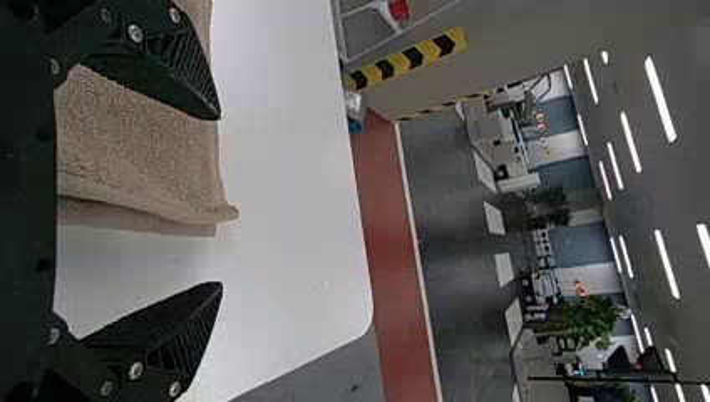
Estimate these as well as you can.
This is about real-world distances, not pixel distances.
Q1. how far away is the point at (126, 272) from the point at (357, 168)
Roughly is fine. Answer in a sentence.
A1. The direct distance between the point at (357, 168) and the point at (126, 272) works out to 7 ft.

Q2. Kindly provide the distance between the point at (531, 32) and the point at (491, 253). Roughly is fine. Answer in a sentence.
A2. Measured in 3D, the distance from the point at (531, 32) to the point at (491, 253) is 15 ft.

Q3. camera to the point at (357, 168) distance pls
Roughly is fine. Answer in a sentence.
A3. The camera sees the point at (357, 168) at a depth of 8 ft.

Q4. Looking at this photo, what's the depth of the point at (359, 161)? Roughly is fine. Answer in a sentence.
A4. The distance between the lens and the point at (359, 161) is 8 ft.

Q5. Looking from the camera, how much further away is the point at (531, 32) than the point at (126, 272)? Roughly is fine. Answer in a sentence.
A5. Relative to the point at (126, 272), the point at (531, 32) is further back by 6 ft.

Q6. Let me know how far beyond the point at (300, 173) the point at (491, 253) sits along the viewing direction. Roughly is fine. Answer in a sentence.
A6. From the viewpoint, the point at (491, 253) is farther than the point at (300, 173) by approximately 18 ft.

Q7. The point at (590, 39) — depth? Roughly is fine. Answer in a sentence.
A7. The point at (590, 39) appears at a camera distance of 7 ft.

